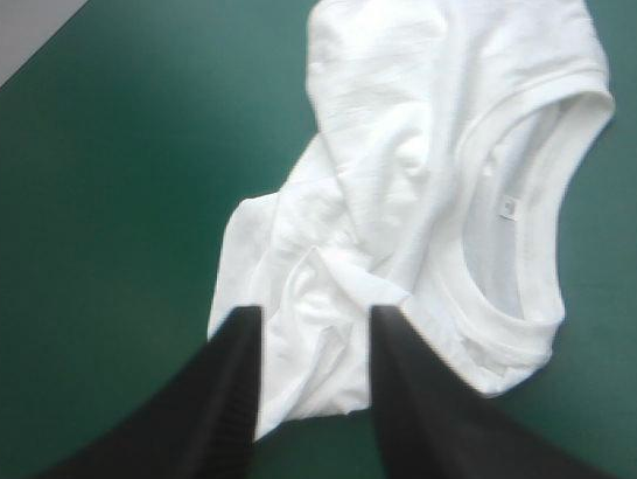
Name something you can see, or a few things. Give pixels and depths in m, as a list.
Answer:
- T-shirt [447, 117]: 0.412 m

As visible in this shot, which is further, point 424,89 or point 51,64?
point 51,64

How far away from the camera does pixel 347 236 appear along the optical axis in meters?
0.398

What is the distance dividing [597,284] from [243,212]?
260 millimetres

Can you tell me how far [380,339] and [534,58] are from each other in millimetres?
364

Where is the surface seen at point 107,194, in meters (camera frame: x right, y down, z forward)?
(-0.197, -0.042, 0.539)

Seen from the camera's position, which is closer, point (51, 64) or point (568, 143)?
point (568, 143)

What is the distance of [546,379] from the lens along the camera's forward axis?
1.193 feet

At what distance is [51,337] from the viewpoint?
51.8 cm

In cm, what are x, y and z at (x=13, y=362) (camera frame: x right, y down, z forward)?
(-27.1, 10.9, 52.5)

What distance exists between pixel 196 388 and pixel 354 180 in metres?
0.330

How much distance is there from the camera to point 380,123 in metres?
0.428

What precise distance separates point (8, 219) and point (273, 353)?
1.103ft

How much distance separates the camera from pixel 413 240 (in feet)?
1.291

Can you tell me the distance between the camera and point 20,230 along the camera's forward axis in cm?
56.8

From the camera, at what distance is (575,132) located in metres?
0.387

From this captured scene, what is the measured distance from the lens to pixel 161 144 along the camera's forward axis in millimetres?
532

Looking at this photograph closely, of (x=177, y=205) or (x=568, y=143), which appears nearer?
(x=568, y=143)
